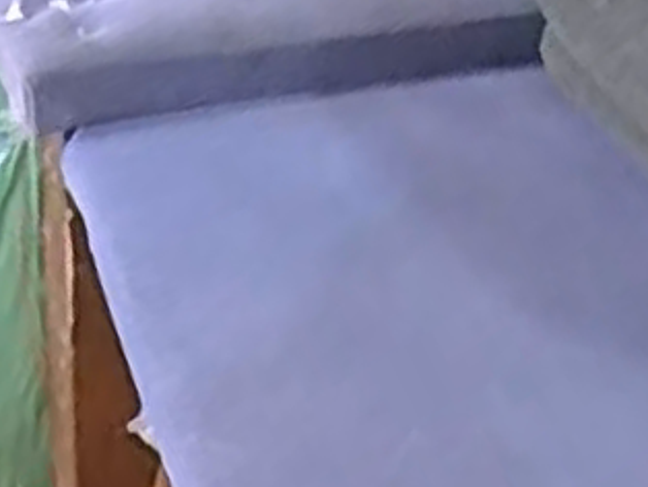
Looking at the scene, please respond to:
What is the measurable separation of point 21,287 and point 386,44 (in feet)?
1.01

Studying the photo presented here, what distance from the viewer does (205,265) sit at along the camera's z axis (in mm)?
637

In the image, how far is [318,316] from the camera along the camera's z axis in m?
0.60

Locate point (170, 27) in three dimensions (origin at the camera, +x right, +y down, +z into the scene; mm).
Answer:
(-88, -123, 768)

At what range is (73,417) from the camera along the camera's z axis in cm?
92.9

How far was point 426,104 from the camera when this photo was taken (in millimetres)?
777

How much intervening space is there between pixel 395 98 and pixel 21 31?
21.6cm

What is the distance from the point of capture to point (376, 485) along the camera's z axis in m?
0.53

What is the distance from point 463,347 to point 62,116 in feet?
0.90

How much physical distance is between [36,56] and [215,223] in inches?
6.25

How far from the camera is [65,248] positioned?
0.84 meters

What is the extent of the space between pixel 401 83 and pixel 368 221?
146mm

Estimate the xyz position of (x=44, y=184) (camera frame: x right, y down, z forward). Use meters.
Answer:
(-0.174, -0.037, 0.843)

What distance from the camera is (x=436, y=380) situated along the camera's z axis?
572 millimetres

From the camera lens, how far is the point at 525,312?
2.029 ft

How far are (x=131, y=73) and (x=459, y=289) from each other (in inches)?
9.39

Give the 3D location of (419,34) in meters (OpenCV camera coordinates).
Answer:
(0.057, -0.123, 0.795)

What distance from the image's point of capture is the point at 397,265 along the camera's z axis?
640 millimetres
